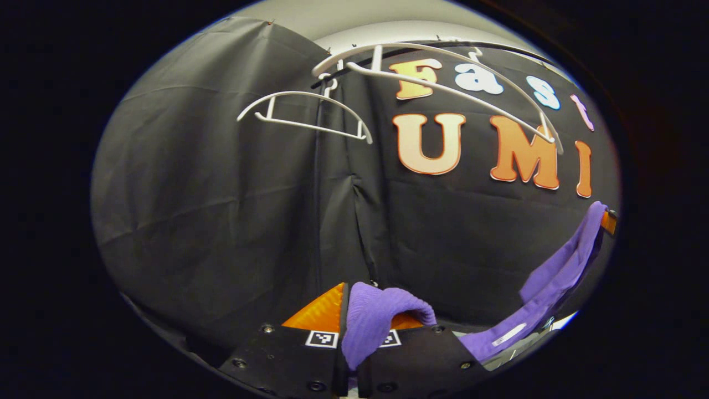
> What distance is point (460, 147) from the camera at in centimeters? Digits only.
58.9
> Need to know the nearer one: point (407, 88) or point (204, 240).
point (204, 240)
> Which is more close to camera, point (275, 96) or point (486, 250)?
point (275, 96)
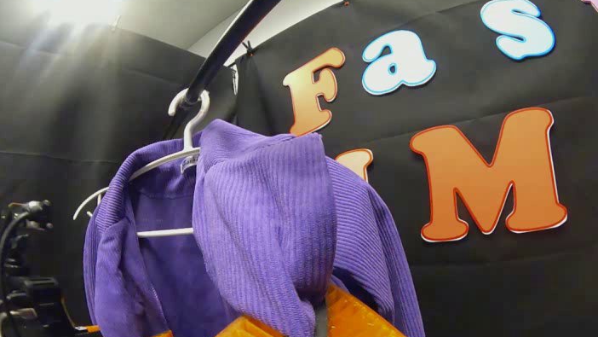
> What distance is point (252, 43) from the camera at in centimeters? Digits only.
138.9
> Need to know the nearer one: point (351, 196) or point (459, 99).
point (351, 196)
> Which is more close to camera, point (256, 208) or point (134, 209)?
point (256, 208)
